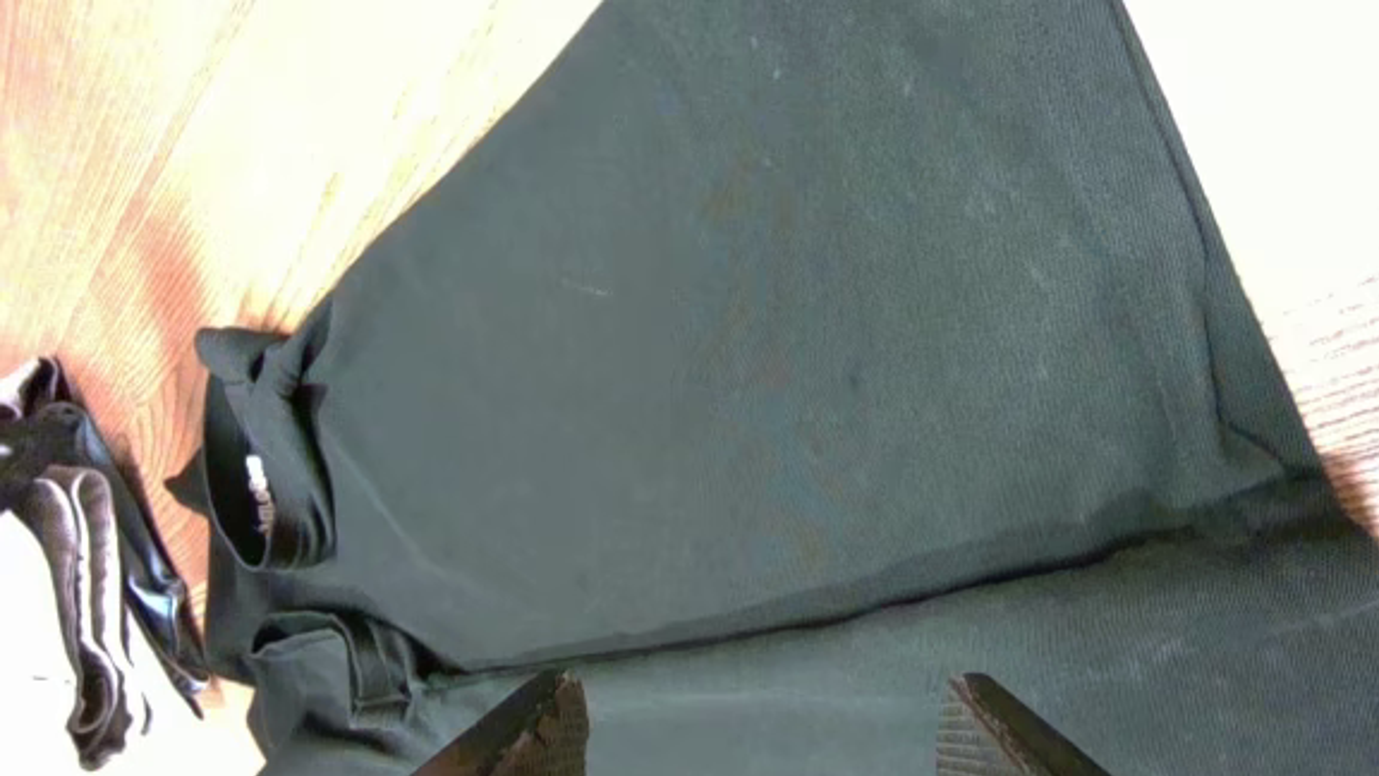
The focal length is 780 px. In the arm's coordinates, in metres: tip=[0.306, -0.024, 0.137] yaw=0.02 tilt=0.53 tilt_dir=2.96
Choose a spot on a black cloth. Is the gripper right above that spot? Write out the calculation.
Black cloth: pixel (774, 417)
Spot straight below the gripper: (1025, 408)
Offset right in the image: about -0.079 m
Offset up in the image: about -0.016 m
Image right, in the arm's axes = (cos(yaw), sin(yaw)) = (cos(0.02), sin(0.02)) = (1.000, 0.020)
Image up, in the arm's axes = (-sin(yaw), cos(yaw)) = (-0.020, 1.000)
Move = offset right * image right + offset up * image up = -0.079 * (1.000, 0.020) + (-0.016) * (-0.020, 1.000) = (-0.079, -0.018) m
Goal = tip + move = (0.306, -0.024) + (-0.079, -0.018) = (0.227, -0.042) m
Length of the move = sqrt((-0.079)^2 + (-0.018)^2) = 0.081 m
Lined up (within 0.02 m)? 0.081 >= 0.02, so no
